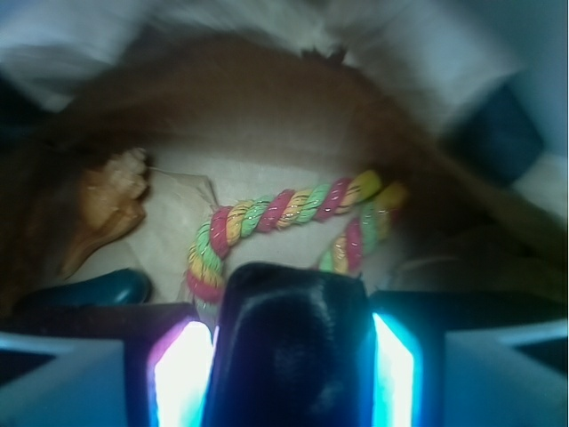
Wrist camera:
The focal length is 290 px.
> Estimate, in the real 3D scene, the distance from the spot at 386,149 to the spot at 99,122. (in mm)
141 millimetres
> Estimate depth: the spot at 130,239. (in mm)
155 millimetres
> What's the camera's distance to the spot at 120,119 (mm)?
141 millimetres
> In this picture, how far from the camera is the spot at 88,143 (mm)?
150 millimetres
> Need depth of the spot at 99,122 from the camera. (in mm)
140 millimetres
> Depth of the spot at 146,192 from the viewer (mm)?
157 millimetres
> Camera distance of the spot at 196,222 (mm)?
155 millimetres
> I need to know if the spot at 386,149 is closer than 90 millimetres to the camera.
No
